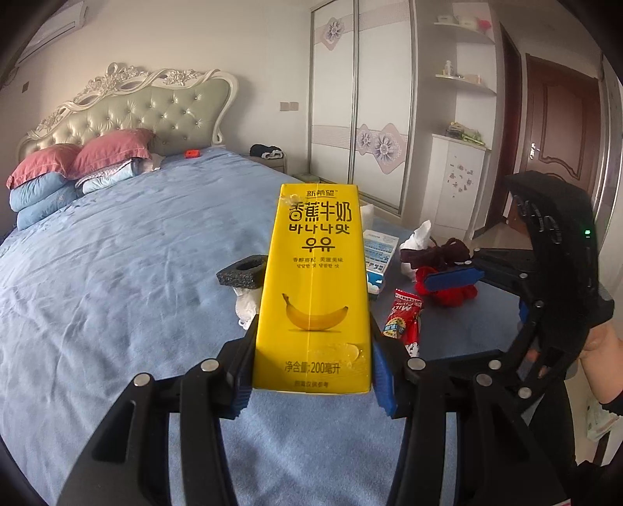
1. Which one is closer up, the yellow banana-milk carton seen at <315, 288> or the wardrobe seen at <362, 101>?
I'd say the yellow banana-milk carton.
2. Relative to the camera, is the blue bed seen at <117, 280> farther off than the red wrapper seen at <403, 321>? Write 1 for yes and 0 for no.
1
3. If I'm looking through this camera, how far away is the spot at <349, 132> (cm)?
Looks like 174.9 cm.
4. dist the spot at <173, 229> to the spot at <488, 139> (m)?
1.922 m or so.
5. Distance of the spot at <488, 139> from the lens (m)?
It's 1.214 m away.
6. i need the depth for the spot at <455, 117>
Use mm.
Around 1360 mm.
